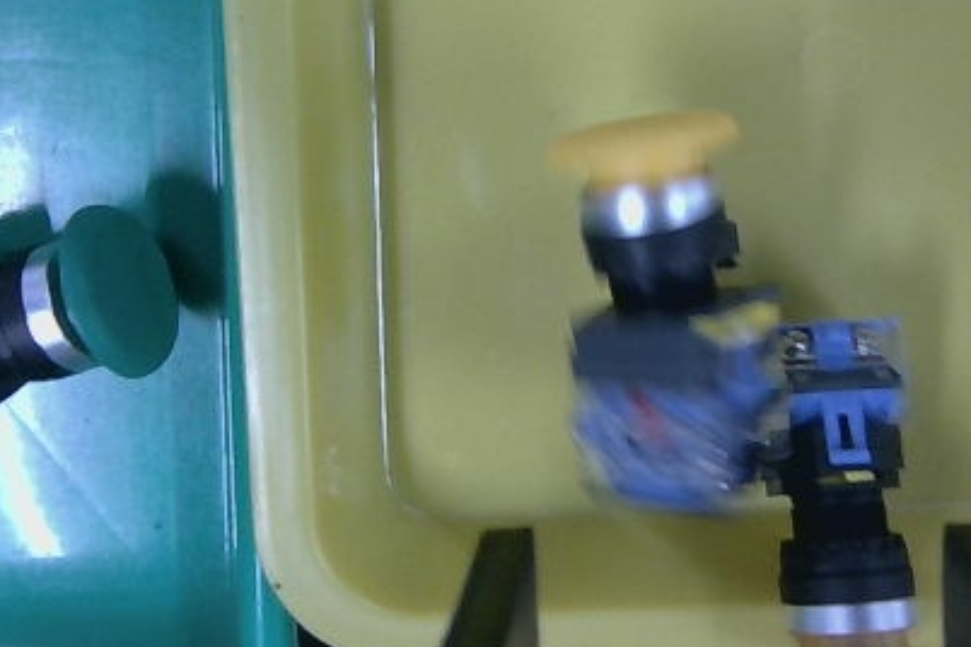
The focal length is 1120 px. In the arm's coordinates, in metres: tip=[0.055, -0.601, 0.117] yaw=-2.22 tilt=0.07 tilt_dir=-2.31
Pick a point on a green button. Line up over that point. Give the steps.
Green button: at (114, 278)
Spot straight below the gripper: (697, 446)
Gap right in the picture: about -0.120 m
Gap up in the picture: about 0.031 m
Picture right, in the arm's axes = (cos(yaw), sin(yaw)) = (cos(-2.22), sin(-2.22)) = (-0.605, -0.797)
Picture up, in the arm's axes = (-sin(yaw), cos(yaw)) = (0.797, -0.605)
Move = gap right * picture right + gap up * picture up = -0.120 * (-0.605, -0.797) + 0.031 * (0.797, -0.605) = (0.097, 0.077) m
Target = tip + move = (0.055, -0.601) + (0.097, 0.077) = (0.152, -0.524) m
Length of the move = sqrt(0.097^2 + 0.077^2) = 0.124 m
Lined up already (within 0.02 m)? 0.124 >= 0.02, so no
